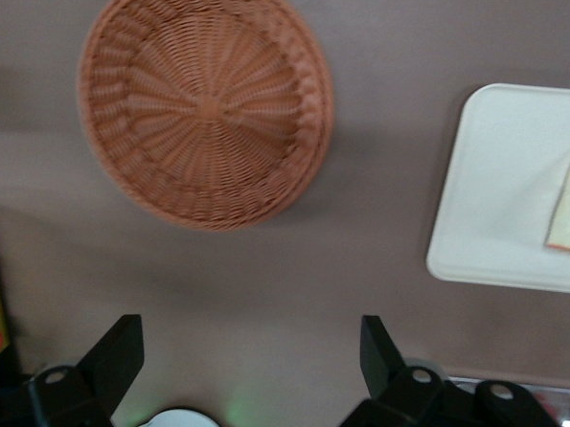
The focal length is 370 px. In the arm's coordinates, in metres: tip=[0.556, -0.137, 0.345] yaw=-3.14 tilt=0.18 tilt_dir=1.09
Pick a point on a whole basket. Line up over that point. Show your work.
Whole basket: at (204, 97)
Where the gripper would land: (292, 162)
Offset right in the picture ≈ -0.110 m
Offset up in the picture ≈ 0.077 m
Picture right, in the arm's axes = (cos(yaw), sin(yaw)) = (cos(-3.14), sin(-3.14)) = (-1.000, -0.002)
Picture up, in the arm's axes = (-sin(yaw), cos(yaw)) = (0.002, -1.000)
Move = offset right × picture right + offset up × picture up = -0.110 × (-1.000, -0.002) + 0.077 × (0.002, -1.000) = (0.110, -0.077) m
Target = tip + move = (0.556, -0.137) + (0.110, -0.077) = (0.666, -0.214) m
Length of the move = √(0.110² + (-0.077)²) = 0.134 m
Lined up before moving (within 0.02 m)? 0.134 ≥ 0.02, so no
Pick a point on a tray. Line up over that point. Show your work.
Tray: at (499, 178)
Where the gripper would land: (292, 162)
Offset right in the picture ≈ 0.265 m
Offset up in the picture ≈ -0.025 m
Picture right, in the arm's axes = (cos(yaw), sin(yaw)) = (cos(-3.14), sin(-3.14)) = (-1.000, -0.002)
Picture up, in the arm's axes = (-sin(yaw), cos(yaw)) = (0.002, -1.000)
Move = offset right × picture right + offset up × picture up = 0.265 × (-1.000, -0.002) + (-0.025) × (0.002, -1.000) = (-0.265, 0.024) m
Target = tip + move = (0.556, -0.137) + (-0.265, 0.024) = (0.291, -0.113) m
Length of the move = √((-0.265)² + 0.024²) = 0.266 m
Lined up before moving (within 0.02 m)? 0.266 ≥ 0.02, so no
